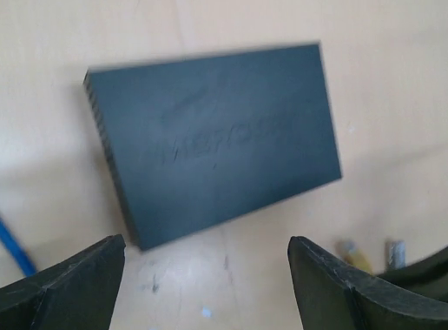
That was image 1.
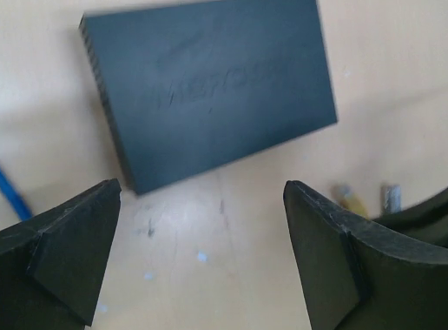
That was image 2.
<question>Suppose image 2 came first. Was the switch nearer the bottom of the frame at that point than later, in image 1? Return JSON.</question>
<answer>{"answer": "no"}</answer>
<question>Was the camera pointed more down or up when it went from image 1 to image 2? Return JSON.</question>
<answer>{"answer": "down"}</answer>
